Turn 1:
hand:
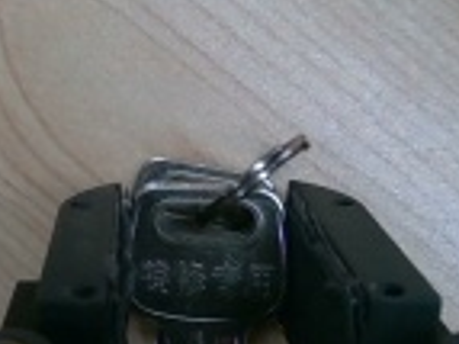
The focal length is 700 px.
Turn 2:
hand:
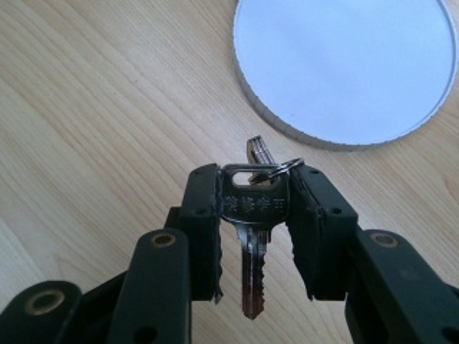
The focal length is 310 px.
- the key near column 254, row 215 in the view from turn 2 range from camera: 10.0 cm
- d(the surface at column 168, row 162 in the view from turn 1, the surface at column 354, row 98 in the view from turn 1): 3.2 cm
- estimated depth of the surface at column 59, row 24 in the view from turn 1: 11.3 cm
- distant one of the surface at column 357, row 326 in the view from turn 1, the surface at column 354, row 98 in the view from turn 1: The surface at column 354, row 98 in the view from turn 1
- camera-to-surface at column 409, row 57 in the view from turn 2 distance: 23.4 cm
